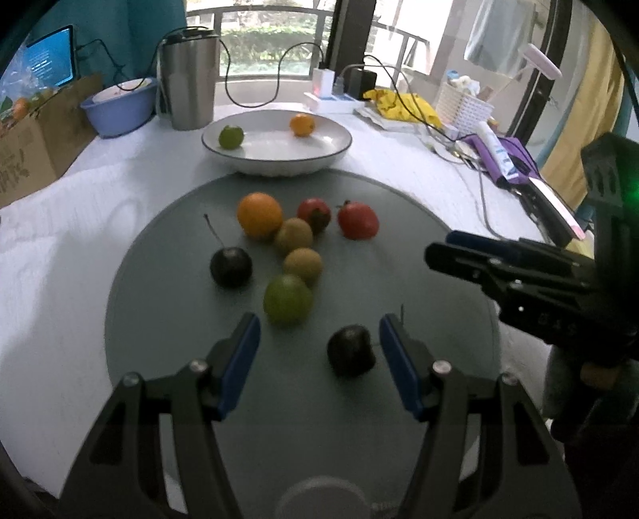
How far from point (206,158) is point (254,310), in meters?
0.210 m

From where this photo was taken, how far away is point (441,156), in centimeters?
35.1 cm

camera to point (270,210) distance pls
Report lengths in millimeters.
171 mm

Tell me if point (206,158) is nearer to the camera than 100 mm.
no

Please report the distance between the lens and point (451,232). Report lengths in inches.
6.6 in

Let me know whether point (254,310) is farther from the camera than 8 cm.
yes

